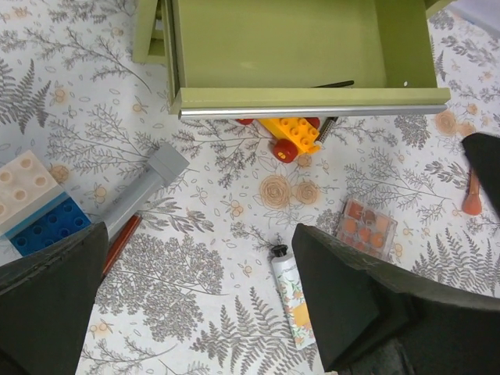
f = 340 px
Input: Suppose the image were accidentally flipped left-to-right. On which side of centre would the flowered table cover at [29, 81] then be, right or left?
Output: right
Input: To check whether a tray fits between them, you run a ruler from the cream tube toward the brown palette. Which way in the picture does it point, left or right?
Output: right
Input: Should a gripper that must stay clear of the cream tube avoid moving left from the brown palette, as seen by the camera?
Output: yes
